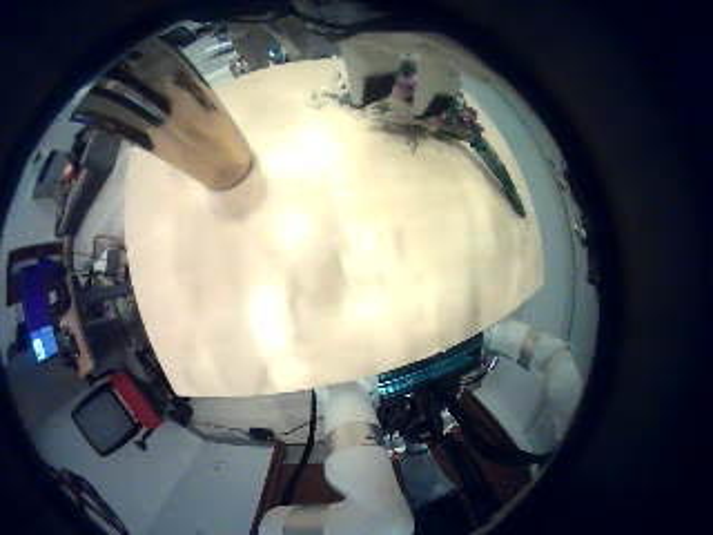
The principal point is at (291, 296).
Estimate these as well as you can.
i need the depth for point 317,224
24.3 centimetres

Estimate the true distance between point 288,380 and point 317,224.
27.7 centimetres

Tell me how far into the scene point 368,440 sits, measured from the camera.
16.7 centimetres

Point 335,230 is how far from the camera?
24.2 centimetres

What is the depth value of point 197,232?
26.8 centimetres

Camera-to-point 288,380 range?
29.3 centimetres

